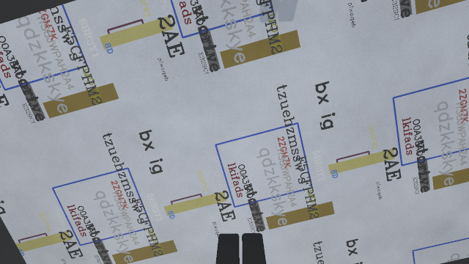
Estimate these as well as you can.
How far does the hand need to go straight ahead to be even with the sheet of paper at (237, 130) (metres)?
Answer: 0.063
